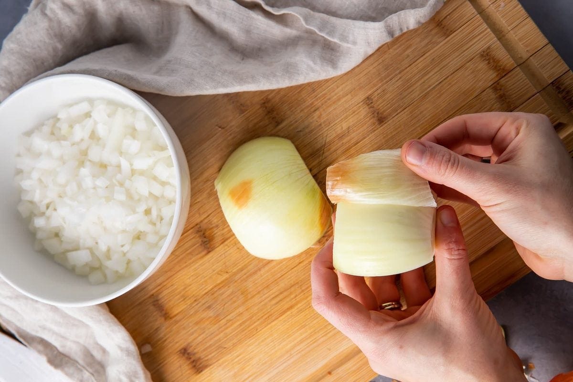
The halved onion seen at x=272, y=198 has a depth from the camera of 41.8 cm.
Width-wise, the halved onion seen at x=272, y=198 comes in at 8.0 cm.
